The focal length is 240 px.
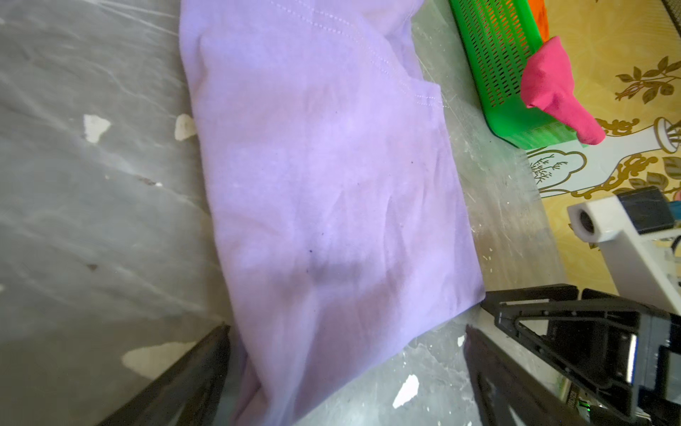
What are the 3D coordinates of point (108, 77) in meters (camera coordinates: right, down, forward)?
(-0.096, -0.049, 0.097)

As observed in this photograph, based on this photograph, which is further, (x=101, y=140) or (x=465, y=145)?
(x=465, y=145)

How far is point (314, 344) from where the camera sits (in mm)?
112

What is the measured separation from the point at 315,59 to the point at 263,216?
0.286 feet

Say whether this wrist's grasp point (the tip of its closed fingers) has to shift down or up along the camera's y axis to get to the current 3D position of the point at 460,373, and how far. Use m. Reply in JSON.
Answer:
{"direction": "down", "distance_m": 0.075}

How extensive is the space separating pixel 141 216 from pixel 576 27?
0.833 metres

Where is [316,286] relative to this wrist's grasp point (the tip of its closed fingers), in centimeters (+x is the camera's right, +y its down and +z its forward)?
(-1.3, -1.4, 2.2)

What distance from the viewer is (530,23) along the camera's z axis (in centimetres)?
33.0

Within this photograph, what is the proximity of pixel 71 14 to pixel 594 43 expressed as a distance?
0.813 m

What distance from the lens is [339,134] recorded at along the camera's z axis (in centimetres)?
13.6

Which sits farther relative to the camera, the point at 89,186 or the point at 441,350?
the point at 441,350

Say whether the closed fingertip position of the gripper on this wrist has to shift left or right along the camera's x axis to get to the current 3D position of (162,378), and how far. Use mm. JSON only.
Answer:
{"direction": "left", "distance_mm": 54}

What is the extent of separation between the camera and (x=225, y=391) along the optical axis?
9.6 centimetres

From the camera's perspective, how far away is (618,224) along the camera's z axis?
162 mm

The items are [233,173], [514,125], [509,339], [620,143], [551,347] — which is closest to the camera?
[233,173]

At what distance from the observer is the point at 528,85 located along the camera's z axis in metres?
0.301

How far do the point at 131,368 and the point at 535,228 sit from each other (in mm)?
552

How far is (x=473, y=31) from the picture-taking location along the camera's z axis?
41.4 cm

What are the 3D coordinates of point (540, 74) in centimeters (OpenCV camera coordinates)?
(24.3, -15.3, 29.2)

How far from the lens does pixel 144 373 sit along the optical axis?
82mm

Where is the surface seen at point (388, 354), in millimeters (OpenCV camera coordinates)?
(26, 79, 136)

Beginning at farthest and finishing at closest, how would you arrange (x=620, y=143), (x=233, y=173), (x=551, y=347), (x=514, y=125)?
(x=620, y=143) → (x=514, y=125) → (x=551, y=347) → (x=233, y=173)

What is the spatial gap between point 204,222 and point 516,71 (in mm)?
451

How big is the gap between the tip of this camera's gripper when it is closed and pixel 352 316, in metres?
0.032

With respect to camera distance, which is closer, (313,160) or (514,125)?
(313,160)

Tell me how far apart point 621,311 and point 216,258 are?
25.7 cm

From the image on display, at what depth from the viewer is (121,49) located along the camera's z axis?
102 millimetres
